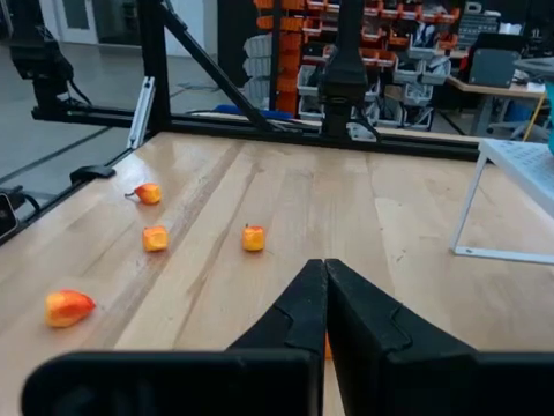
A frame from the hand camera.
**Question:** Less than 20 cm from the camera: is that where the spot at pixel <115, 290> is?
**Answer:** no

**Question:** Let me know the depth of the spot at pixel <178, 19>. (Unit: centimetres)
**Answer:** 67.8 cm from the camera.

**Question:** Farther one, the spot at pixel <156, 164> or the spot at pixel <506, 104>?
**Answer:** The spot at pixel <506, 104> is further away.

**Question:** is the spot at pixel <189, 191> further away than 100 cm from cam
**Answer:** no

**Question:** How far back from the lens is the spot at pixel <133, 194>? (Unit: centimetres)
**Answer:** The depth is 52.6 cm.

**Question:** distance from camera to the spot at pixel <110, 69>? (Unit: centimetres)
**Answer:** The spot at pixel <110, 69> sits about 437.3 cm away.

**Question:** how far away is the spot at pixel <156, 164> from the spot at pixel <178, 19>
(Unit: centimetres)
**Answer:** The distance is about 27.7 cm.

**Question:** Quick check: how far is the spot at pixel <115, 290> from the spot at pixel <133, 194>? (Unit: centimetres)
**Answer:** The distance is about 20.4 cm.

